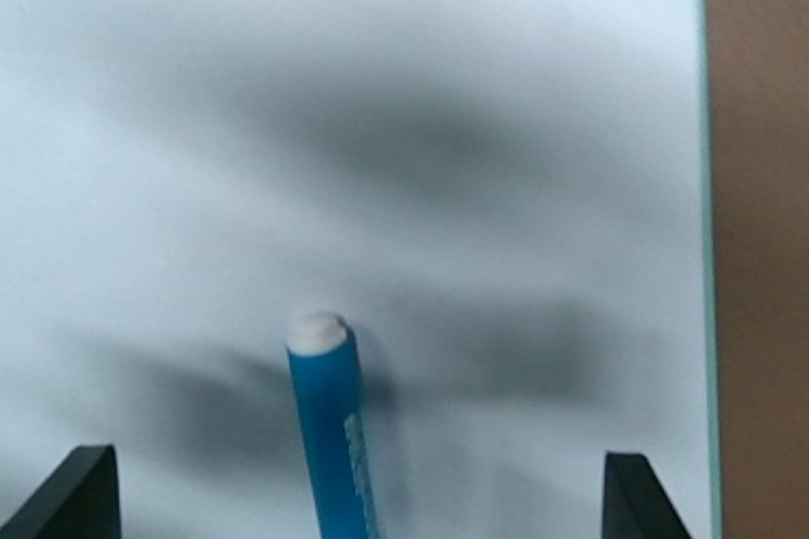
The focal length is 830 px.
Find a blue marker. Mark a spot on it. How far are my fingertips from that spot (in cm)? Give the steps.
Where the fingertips would meet: at (367, 472), depth ≈ 16.4 cm
Blue marker: at (343, 512), depth ≈ 20.9 cm
Ahead = object depth - fingertip depth = 20.9 - 16.4 = 4.5 cm
Right of the fingertips ≈ -0.9 cm
Down from the fingertips ≈ 2.7 cm
Straight-line distance = sqrt(ahead^2 + right^2 + down^2) = sqrt(4.5^2 + (-0.9)^2 + 2.7^2) = 5.3 cm
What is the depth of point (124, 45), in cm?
20.1
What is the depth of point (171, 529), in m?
0.228
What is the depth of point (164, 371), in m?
0.218
